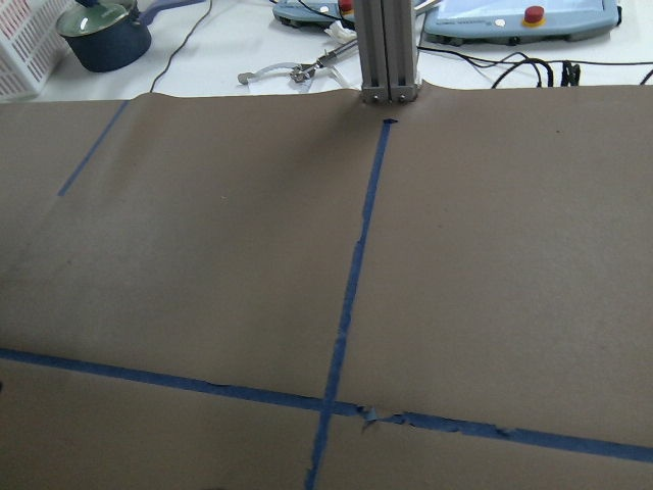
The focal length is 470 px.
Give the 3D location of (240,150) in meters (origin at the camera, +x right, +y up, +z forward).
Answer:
(-0.108, 0.115, 0.583)

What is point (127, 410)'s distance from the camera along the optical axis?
1.322 ft

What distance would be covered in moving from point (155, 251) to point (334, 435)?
0.28m

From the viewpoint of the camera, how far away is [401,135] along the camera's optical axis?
545mm

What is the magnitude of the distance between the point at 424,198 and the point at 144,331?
0.30m

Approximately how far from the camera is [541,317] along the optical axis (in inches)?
15.10

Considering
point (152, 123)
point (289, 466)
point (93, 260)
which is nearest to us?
point (289, 466)

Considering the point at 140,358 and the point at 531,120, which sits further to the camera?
the point at 531,120

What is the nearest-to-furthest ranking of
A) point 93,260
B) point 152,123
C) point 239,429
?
point 239,429 → point 93,260 → point 152,123

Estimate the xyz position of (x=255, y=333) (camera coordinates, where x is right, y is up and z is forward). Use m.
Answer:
(-0.065, -0.081, 0.425)

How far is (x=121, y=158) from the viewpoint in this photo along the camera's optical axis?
0.62m

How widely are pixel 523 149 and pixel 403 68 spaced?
6.34 inches

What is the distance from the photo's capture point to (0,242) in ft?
1.85

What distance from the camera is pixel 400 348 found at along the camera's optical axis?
39.0 cm

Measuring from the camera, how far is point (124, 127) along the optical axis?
0.66 metres

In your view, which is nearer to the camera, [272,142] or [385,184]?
[385,184]

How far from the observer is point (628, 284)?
0.39 meters

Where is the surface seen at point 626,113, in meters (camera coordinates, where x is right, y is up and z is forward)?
(0.317, 0.137, 0.498)

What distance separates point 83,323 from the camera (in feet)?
1.54

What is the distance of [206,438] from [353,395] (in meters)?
0.12

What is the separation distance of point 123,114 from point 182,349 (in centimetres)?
41.0

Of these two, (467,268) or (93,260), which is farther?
(93,260)

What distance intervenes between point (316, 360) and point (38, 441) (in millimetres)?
248
